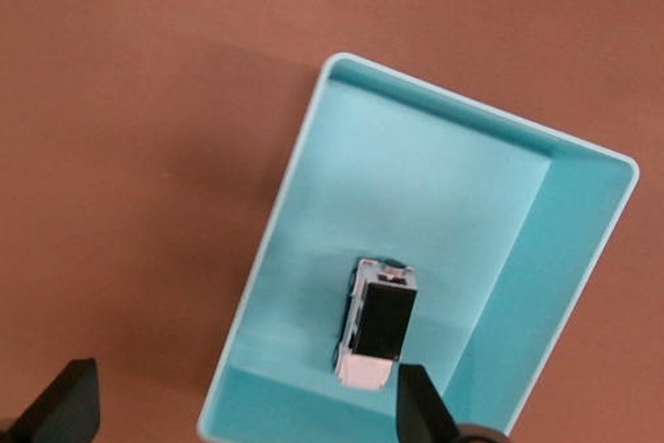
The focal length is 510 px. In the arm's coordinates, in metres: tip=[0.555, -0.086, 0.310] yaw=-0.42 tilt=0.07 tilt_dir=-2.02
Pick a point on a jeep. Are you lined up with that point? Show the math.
Jeep: at (378, 325)
Spot straight below the gripper: (268, 219)
Offset right in the image ≈ 0.090 m
Offset up in the image ≈ -0.106 m
Image right, in the arm's axes = (cos(yaw), sin(yaw)) = (cos(-0.42), sin(-0.42)) = (0.913, -0.408)
Image up, in the arm's axes = (-sin(yaw), cos(yaw)) = (0.408, 0.913)
Move = offset right × image right + offset up × image up = 0.090 × (0.913, -0.408) + (-0.106) × (0.408, 0.913) = (0.039, -0.133) m
New position = tip + move = (0.555, -0.086) + (0.039, -0.133) = (0.594, -0.219) m
Distance to move = √(0.039² + (-0.133)²) = 0.139 m
Lined up (within 0.02 m)? 0.139 ≥ 0.02, so no
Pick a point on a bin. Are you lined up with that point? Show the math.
Bin: at (533, 270)
Spot straight below the gripper: (268, 219)
Offset right in the image ≈ 0.224 m
Offset up in the image ≈ -0.061 m
Image right, in the arm's axes = (cos(yaw), sin(yaw)) = (cos(-0.42), sin(-0.42)) = (0.913, -0.408)
Image up, in the arm's axes = (-sin(yaw), cos(yaw)) = (0.408, 0.913)
Move = offset right × image right + offset up × image up = 0.224 × (0.913, -0.408) + (-0.061) × (0.408, 0.913) = (0.180, -0.147) m
New position = tip + move = (0.555, -0.086) + (0.180, -0.147) = (0.735, -0.233) m
Distance to move = √(0.180² + (-0.147)²) = 0.232 m
Lined up (within 0.02 m)? 0.232 ≥ 0.02, so no
